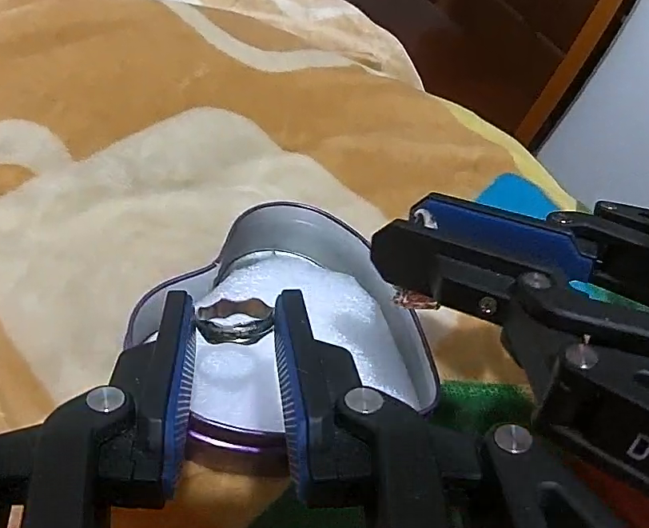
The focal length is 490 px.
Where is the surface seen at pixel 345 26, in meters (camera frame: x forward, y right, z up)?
(0.522, 0.032, 0.272)

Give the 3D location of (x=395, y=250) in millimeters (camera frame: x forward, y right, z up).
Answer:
(133, 19, 3)

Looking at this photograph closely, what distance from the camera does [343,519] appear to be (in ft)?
0.50

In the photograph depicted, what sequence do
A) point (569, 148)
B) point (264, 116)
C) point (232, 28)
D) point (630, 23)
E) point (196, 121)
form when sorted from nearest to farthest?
point (196, 121) → point (264, 116) → point (232, 28) → point (630, 23) → point (569, 148)

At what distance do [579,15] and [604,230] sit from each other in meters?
1.82

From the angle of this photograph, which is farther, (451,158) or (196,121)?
(451,158)

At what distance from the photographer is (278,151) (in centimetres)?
24.7

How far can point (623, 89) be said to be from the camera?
0.97m

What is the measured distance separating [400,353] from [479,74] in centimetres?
186.0

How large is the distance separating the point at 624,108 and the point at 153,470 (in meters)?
1.24

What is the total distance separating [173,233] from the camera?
20.2cm

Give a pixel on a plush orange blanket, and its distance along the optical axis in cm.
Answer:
[12, 116], 18.4 cm

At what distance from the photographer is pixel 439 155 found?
0.28 metres

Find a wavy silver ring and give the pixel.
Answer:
(233,326)

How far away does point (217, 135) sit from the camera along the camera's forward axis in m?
0.23

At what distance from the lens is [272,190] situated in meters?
0.23

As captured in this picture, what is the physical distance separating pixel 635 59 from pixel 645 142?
19.0 cm

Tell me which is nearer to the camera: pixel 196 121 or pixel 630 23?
pixel 196 121

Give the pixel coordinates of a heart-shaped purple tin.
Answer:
(404, 348)

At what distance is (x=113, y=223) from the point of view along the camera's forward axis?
0.19 m
